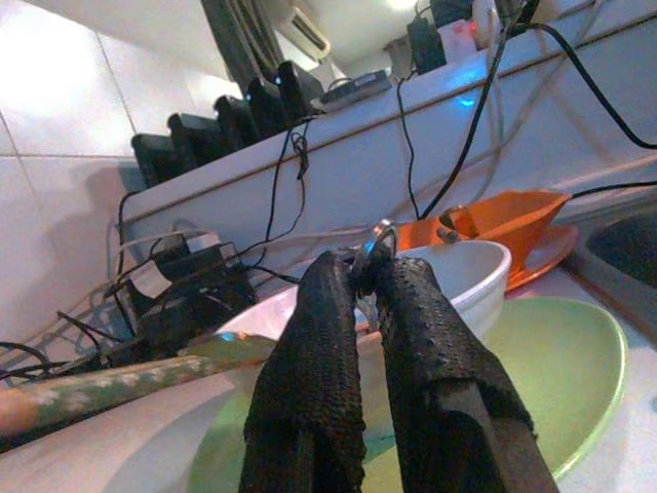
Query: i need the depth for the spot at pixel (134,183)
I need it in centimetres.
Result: 81.0
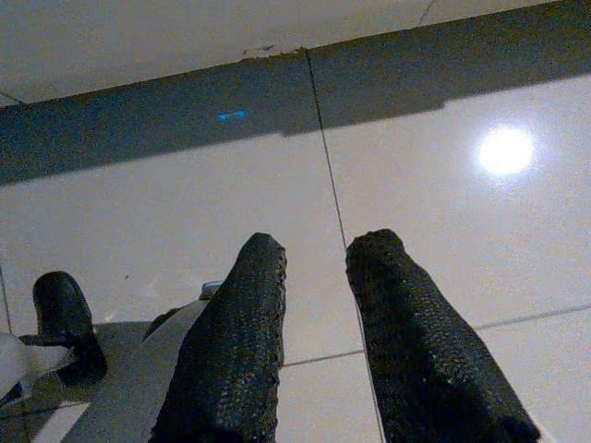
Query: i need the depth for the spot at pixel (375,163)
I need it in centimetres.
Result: 61.3
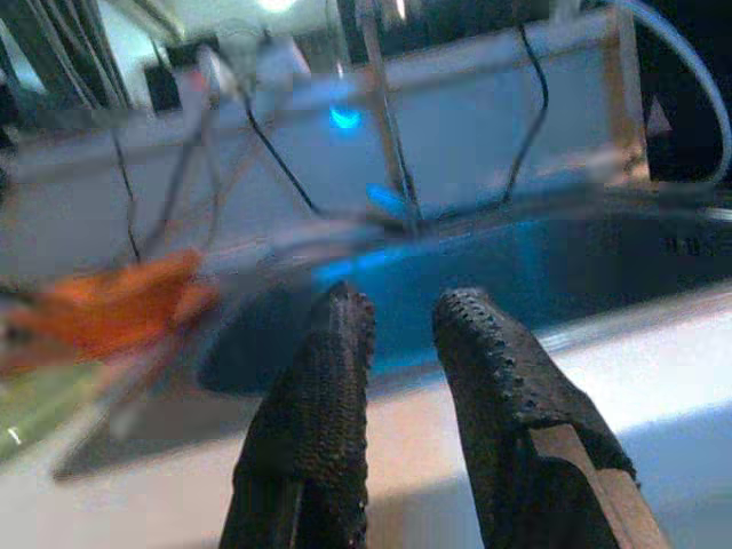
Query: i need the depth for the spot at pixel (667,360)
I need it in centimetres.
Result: 19.2
